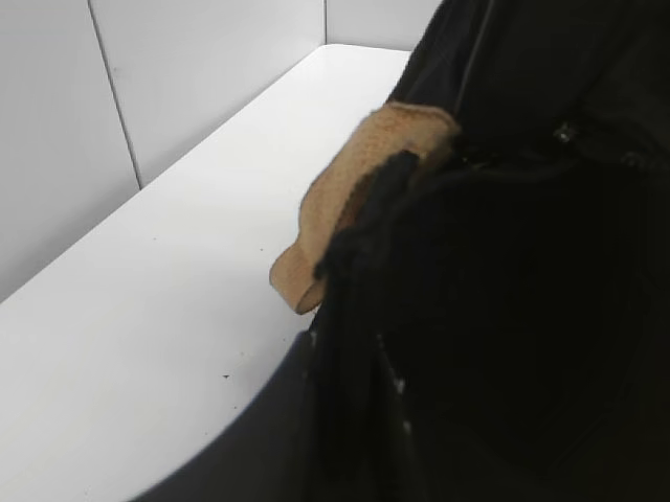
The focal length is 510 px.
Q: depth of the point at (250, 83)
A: ~63.4 centimetres.
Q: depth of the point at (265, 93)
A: ~66.2 centimetres.
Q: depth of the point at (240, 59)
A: ~60.3 centimetres.
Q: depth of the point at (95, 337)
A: ~33.2 centimetres.
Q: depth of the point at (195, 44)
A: ~52.0 centimetres.
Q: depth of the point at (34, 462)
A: ~26.4 centimetres.
